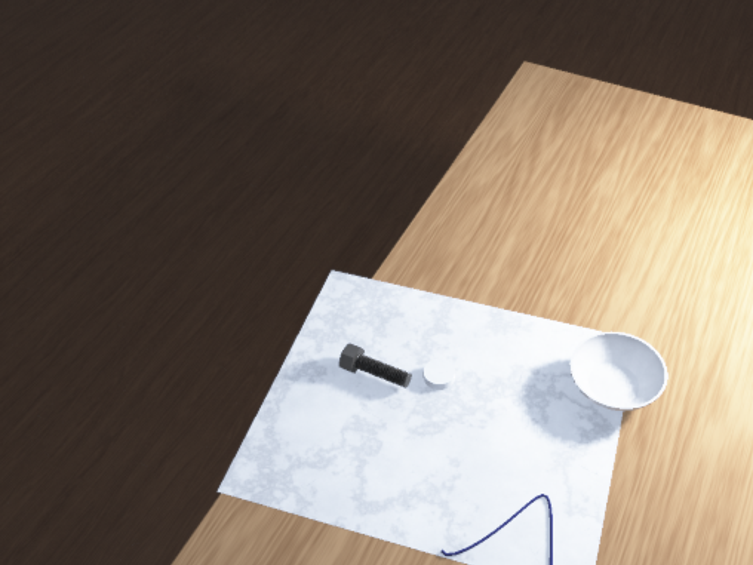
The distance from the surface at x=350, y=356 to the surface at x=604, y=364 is 308 mm.
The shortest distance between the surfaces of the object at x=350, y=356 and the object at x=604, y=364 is 186 mm.
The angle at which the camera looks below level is 47°.
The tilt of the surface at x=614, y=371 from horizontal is 1°.
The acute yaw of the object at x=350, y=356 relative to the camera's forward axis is 60°.
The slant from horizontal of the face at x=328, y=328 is 0°.
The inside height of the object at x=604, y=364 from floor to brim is 29 mm.
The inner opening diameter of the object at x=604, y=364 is 107 mm.
